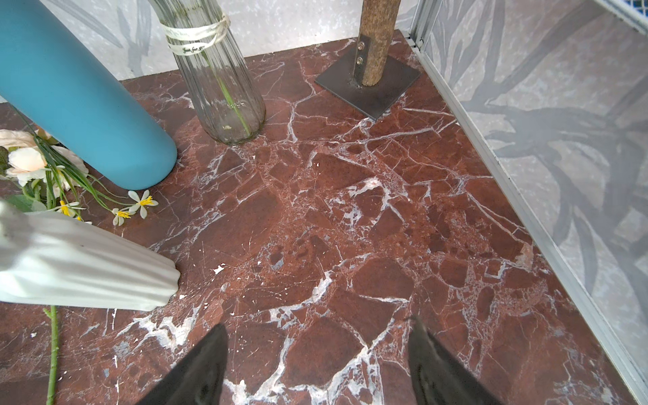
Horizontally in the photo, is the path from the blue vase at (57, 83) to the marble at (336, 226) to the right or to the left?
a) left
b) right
b

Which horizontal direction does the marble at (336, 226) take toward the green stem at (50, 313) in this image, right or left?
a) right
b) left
b

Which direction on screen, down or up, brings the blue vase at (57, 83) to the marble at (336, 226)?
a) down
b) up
a

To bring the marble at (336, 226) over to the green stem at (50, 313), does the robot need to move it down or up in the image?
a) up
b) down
b

